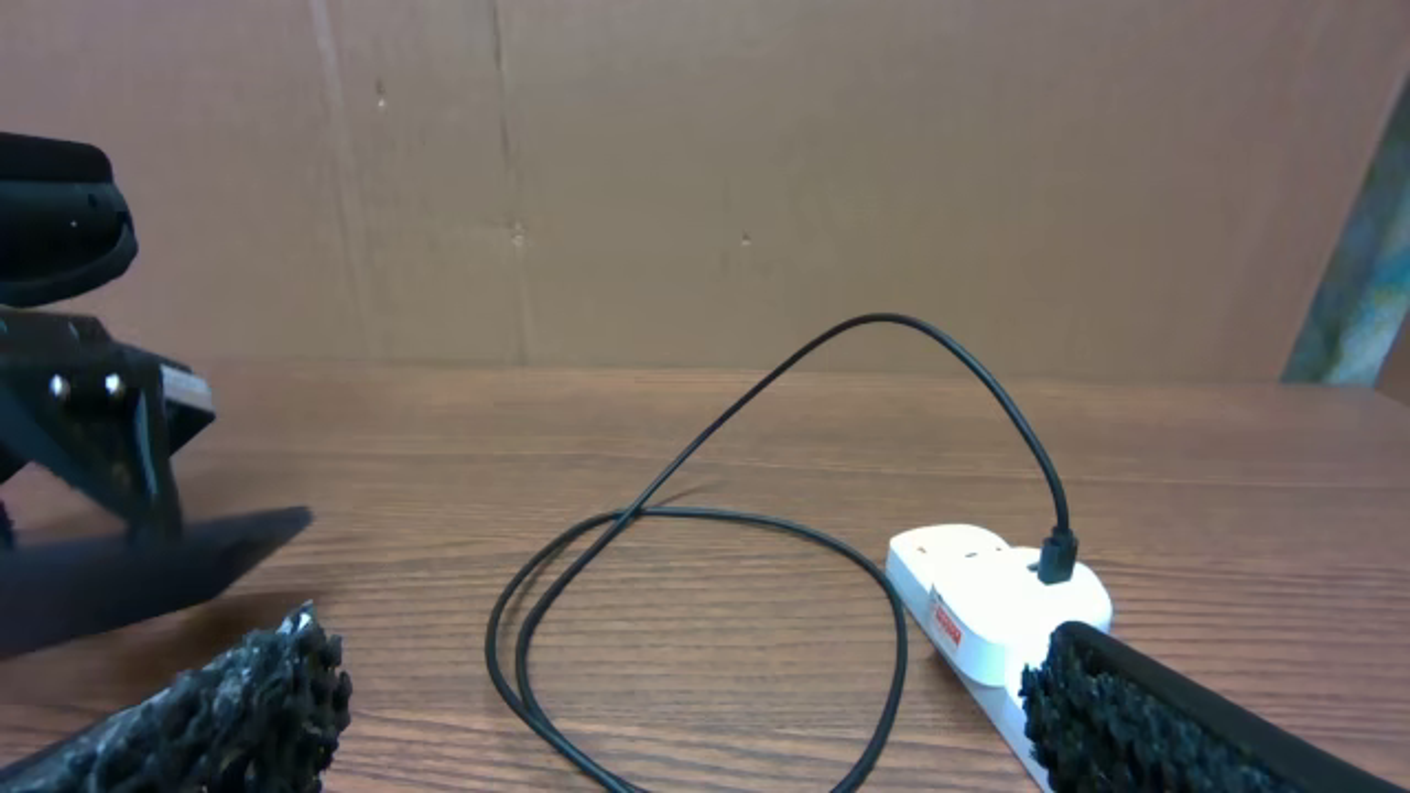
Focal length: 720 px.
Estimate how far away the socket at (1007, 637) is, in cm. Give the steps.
Physical size ~ 7.1 cm
Opposite edges: (958, 675), (1093, 573)
Apparent size = sqrt((1093 - 958)**2 + (675 - 573)**2) = 169 px
Distance = focal length * physical size / apparent size = 720 * 7.1 / 169 = 30.2 cm
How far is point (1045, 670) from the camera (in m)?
0.095
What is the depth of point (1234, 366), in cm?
60.6
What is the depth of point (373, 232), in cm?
60.1
